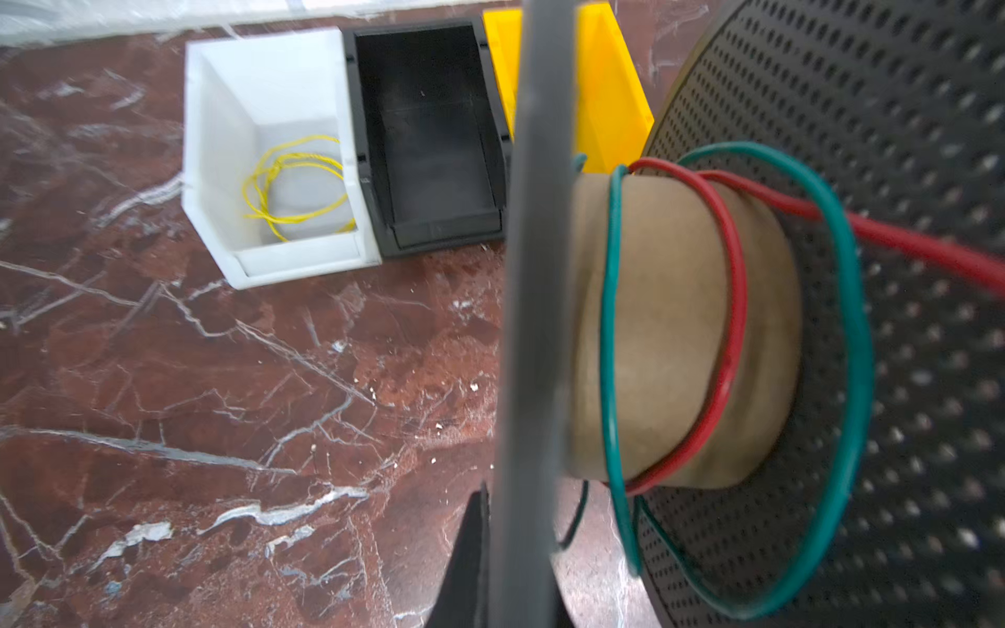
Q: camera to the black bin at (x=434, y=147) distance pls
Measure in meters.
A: about 0.363 meters
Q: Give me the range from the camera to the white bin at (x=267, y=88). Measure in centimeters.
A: about 32.1 centimeters
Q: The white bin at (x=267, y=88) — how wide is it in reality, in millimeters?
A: about 123 millimeters
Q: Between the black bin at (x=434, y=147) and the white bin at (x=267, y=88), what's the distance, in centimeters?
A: about 15.4 centimeters
